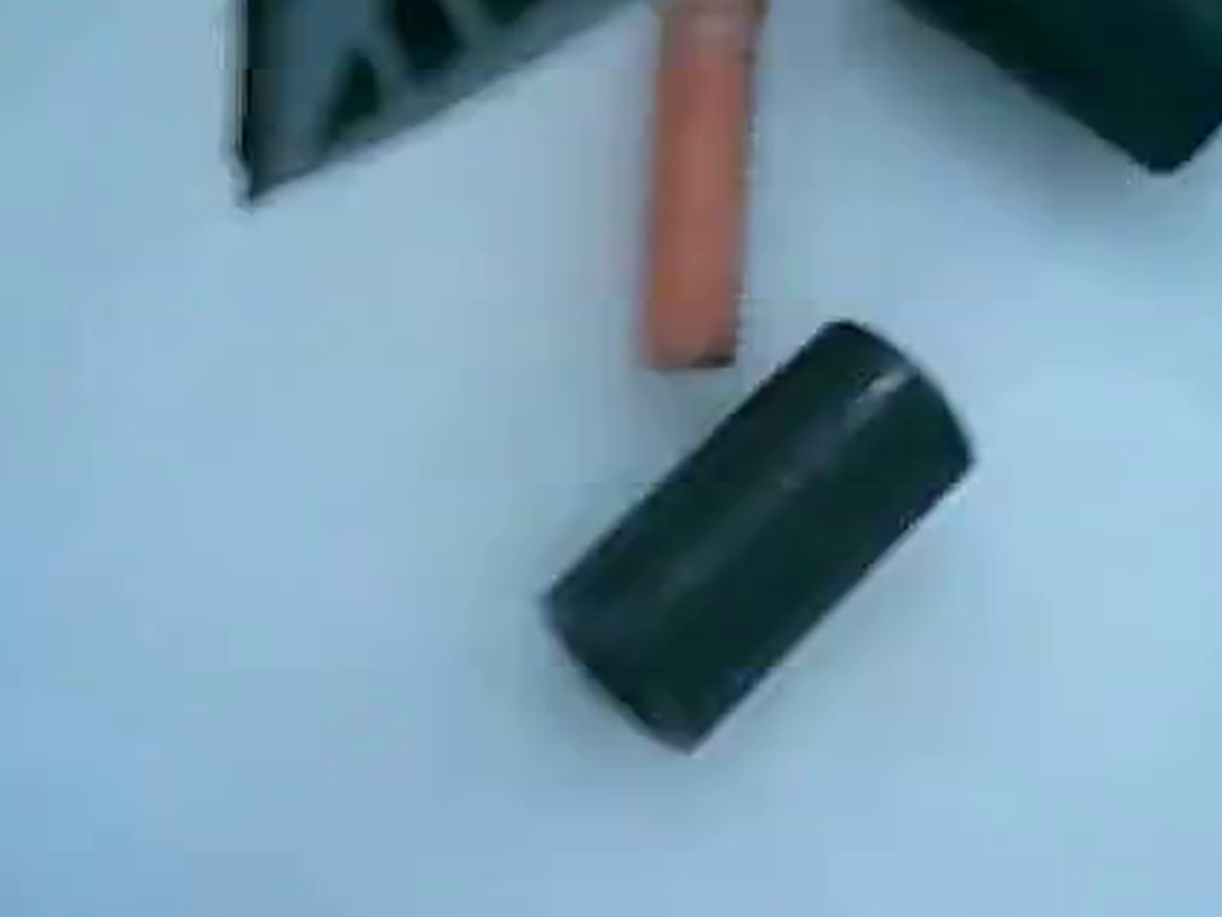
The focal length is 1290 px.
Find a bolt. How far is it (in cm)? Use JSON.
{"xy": [703, 173], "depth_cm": 21.9}
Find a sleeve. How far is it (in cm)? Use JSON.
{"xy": [760, 533], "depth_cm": 20.0}
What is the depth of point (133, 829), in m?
0.258
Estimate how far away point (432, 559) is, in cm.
24.9
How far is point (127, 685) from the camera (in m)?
0.256
